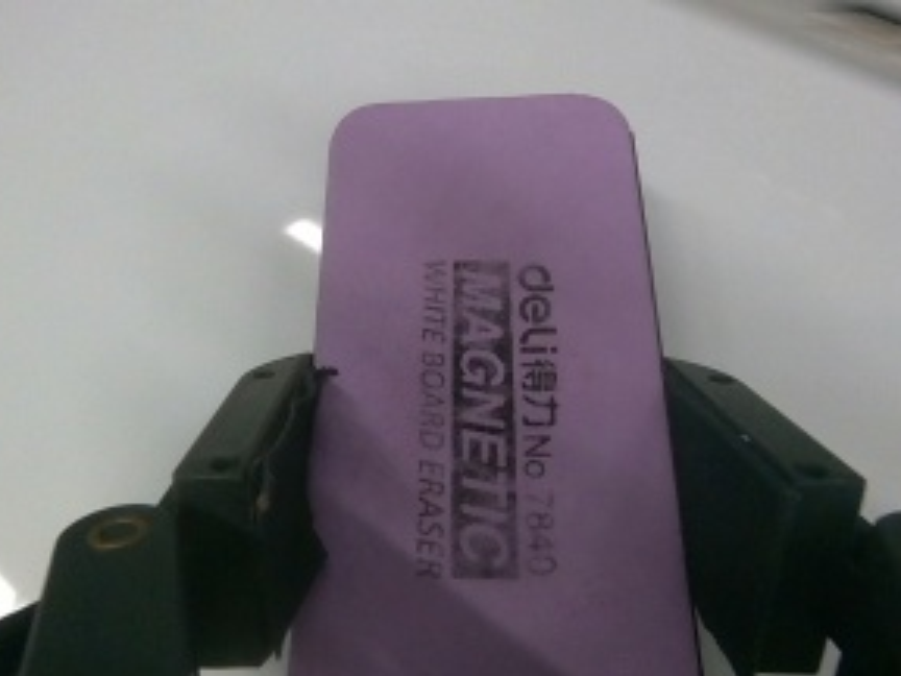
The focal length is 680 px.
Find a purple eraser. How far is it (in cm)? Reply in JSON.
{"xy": [492, 633], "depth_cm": 7.6}
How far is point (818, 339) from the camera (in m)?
0.125
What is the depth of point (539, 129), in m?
0.097
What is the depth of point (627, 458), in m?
0.081
